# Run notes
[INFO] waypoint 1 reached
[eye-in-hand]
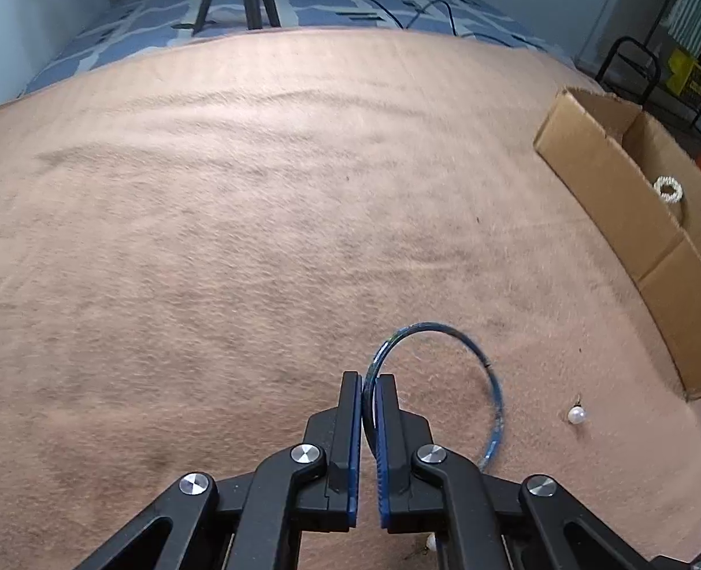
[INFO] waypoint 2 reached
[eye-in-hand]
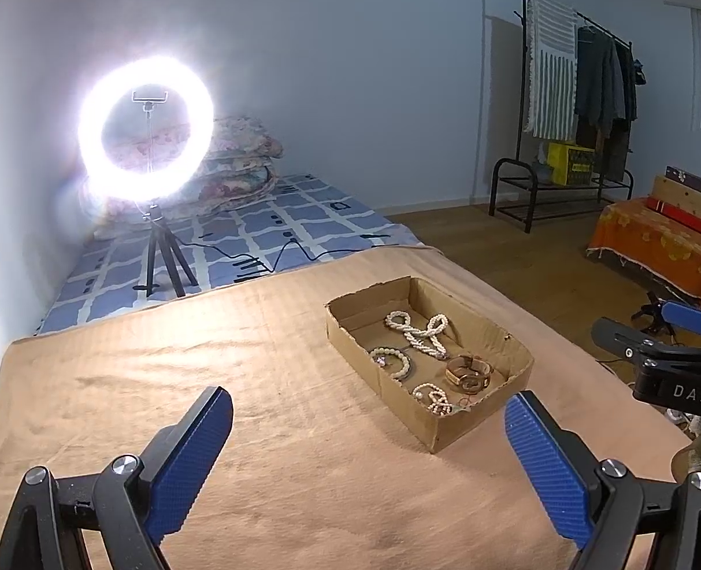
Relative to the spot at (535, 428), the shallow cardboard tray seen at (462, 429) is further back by 27 cm.
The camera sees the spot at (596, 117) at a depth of 169 cm.
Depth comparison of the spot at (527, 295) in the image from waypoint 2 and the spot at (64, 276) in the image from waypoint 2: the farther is the spot at (527, 295) in the image from waypoint 2.
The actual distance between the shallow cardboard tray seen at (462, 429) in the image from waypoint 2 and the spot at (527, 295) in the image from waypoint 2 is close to 109 cm.
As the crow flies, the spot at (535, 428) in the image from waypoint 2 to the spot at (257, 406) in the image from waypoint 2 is 39 cm.
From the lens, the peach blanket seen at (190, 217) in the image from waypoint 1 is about 18 cm away.
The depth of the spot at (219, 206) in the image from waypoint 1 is 19 cm.
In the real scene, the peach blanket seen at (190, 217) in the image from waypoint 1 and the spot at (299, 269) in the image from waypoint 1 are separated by 7 cm, point to point.
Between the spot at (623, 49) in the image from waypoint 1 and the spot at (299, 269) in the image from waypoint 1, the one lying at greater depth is the spot at (623, 49) in the image from waypoint 1.
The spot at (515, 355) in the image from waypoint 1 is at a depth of 16 cm.
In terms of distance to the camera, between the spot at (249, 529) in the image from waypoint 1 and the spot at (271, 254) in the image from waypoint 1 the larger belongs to the spot at (271, 254) in the image from waypoint 1.
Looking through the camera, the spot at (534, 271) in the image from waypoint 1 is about 19 cm away.
